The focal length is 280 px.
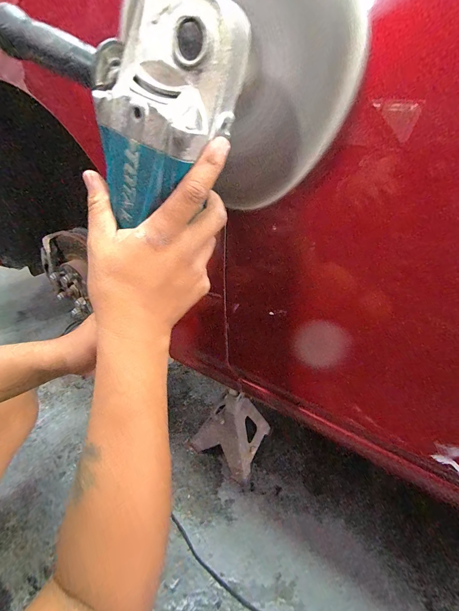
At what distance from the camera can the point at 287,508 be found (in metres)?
0.707

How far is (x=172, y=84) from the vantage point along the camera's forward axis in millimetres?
197

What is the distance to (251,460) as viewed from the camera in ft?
2.520

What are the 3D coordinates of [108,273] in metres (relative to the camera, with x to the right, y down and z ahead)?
(-0.097, -0.026, 0.224)

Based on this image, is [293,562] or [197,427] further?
[197,427]

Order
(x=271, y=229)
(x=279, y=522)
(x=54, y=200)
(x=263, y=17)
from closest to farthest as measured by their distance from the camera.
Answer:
(x=263, y=17)
(x=271, y=229)
(x=279, y=522)
(x=54, y=200)

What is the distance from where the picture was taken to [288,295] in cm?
48.3

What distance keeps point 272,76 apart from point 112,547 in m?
0.419

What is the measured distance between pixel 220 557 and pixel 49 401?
66.4cm

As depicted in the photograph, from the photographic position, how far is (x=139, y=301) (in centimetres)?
22.9

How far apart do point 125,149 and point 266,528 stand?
31.18 inches

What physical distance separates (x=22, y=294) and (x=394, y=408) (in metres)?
1.618

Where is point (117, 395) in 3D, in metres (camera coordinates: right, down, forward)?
(-0.092, 0.073, 0.230)

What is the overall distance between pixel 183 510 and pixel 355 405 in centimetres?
52.1

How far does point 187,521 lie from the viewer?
2.132 feet

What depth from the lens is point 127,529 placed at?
0.749 feet

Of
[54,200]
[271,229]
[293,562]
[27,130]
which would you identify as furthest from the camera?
[54,200]

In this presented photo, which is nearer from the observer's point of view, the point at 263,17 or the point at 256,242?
the point at 263,17

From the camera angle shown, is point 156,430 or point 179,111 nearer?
point 179,111

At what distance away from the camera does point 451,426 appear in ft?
1.098

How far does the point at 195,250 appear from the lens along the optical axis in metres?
0.246

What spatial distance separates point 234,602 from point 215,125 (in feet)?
2.581

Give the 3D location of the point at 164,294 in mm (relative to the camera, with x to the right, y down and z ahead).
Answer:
(-56, -9, 238)
